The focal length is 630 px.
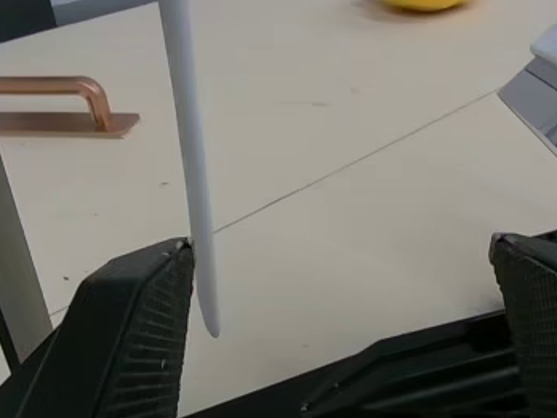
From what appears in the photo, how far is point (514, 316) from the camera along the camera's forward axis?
95 millimetres

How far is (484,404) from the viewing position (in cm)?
16.6

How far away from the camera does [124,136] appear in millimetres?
396

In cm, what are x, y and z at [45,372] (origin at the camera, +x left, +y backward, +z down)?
(2.3, -6.4, 1.6)

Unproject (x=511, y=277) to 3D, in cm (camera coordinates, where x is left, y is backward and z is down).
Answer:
(-3.5, -9.6, 1.1)

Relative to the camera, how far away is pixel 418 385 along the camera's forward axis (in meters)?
0.172

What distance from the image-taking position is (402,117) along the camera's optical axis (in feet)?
1.275

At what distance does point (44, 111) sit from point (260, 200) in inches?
7.72

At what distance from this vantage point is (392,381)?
0.571 feet

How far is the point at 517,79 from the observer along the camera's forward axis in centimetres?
15.1

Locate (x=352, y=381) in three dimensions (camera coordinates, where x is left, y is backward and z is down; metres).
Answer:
(-0.021, -0.184, 0.050)

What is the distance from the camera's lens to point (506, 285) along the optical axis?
0.320ft

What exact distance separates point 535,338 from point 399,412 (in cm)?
9.3

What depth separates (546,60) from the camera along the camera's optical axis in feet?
0.468

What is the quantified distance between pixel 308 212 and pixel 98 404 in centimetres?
25.0
